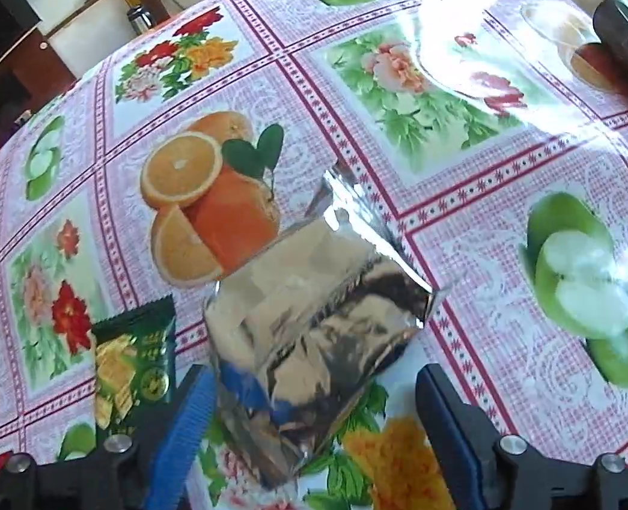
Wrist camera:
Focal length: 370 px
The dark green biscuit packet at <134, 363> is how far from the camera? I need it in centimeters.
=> 14.4 cm
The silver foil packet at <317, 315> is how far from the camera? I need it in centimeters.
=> 11.5 cm
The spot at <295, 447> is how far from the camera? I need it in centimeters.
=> 10.8 cm
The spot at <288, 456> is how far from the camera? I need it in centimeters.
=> 10.9 cm
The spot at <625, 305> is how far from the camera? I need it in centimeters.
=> 10.4 cm
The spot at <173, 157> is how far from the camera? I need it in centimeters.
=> 17.5 cm
